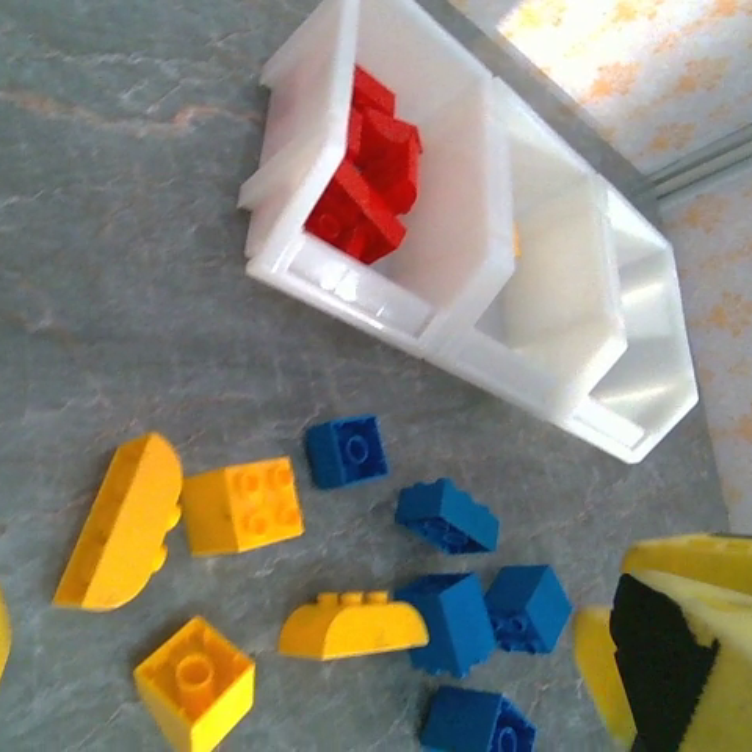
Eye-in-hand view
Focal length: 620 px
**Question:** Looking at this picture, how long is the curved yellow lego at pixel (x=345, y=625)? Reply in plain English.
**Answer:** Measured along its longest side, the curved yellow lego at pixel (x=345, y=625) is about 66 mm.

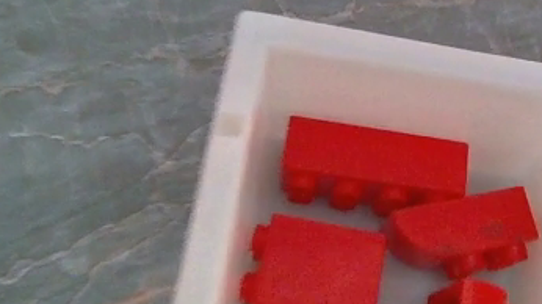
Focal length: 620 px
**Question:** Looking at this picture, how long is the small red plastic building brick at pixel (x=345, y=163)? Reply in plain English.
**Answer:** Measured along its longest side, the small red plastic building brick at pixel (x=345, y=163) is about 63 mm.

